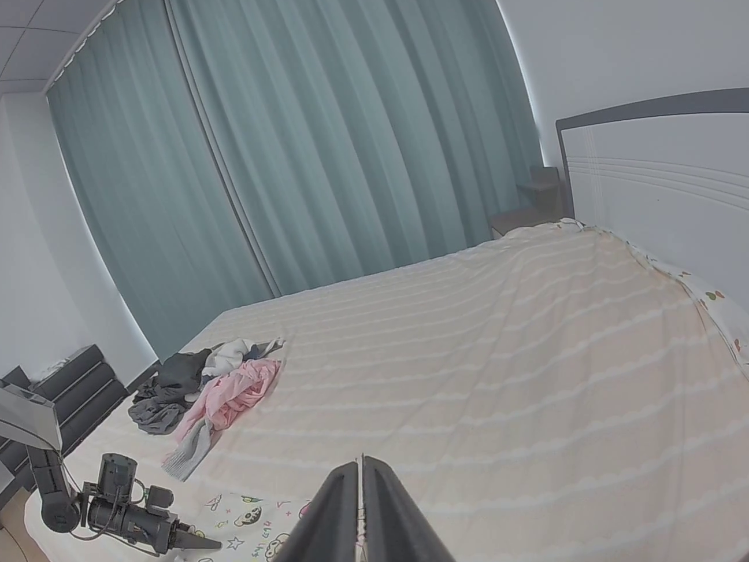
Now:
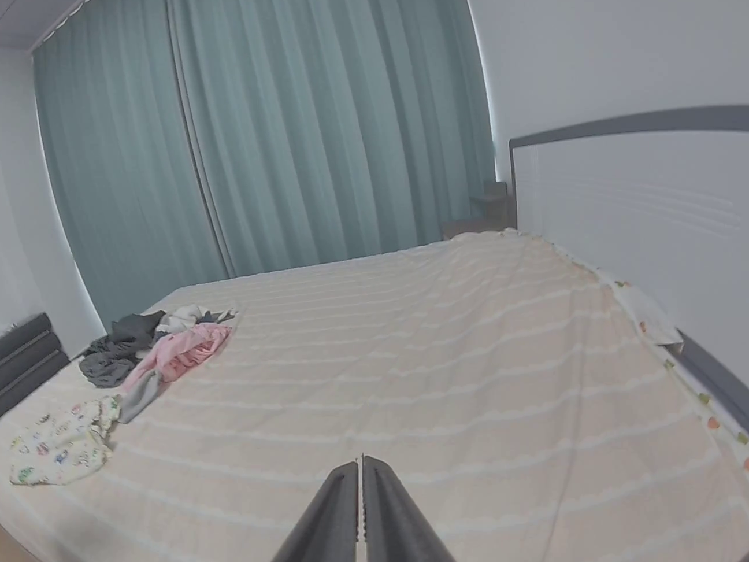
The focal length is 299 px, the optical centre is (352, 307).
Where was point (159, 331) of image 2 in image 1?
[205, 374]
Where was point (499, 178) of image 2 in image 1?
[547, 162]
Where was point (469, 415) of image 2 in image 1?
[559, 480]
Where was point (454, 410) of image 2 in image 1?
[542, 473]
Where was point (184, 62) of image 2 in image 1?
[198, 83]
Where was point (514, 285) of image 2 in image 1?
[595, 304]
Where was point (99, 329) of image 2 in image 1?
[150, 356]
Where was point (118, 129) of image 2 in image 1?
[143, 160]
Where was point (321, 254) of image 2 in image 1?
[365, 263]
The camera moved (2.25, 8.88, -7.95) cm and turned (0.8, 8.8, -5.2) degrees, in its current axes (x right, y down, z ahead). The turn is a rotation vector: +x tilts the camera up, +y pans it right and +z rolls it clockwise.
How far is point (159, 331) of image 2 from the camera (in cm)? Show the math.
Match in image 1: (205, 374)
Lens distortion: too large to triangulate
Depth: about 79.8 cm
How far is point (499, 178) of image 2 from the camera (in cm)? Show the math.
Match in image 1: (547, 162)
Lens distortion: too large to triangulate
Depth: about 147.6 cm
